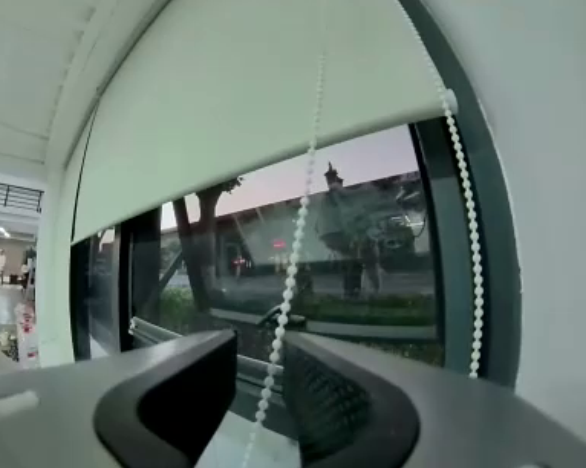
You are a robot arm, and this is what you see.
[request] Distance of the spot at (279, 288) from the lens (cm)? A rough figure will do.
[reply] 37
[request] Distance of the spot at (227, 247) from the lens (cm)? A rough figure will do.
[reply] 44
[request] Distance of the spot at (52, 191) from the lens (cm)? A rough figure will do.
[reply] 189
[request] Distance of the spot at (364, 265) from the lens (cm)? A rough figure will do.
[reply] 31
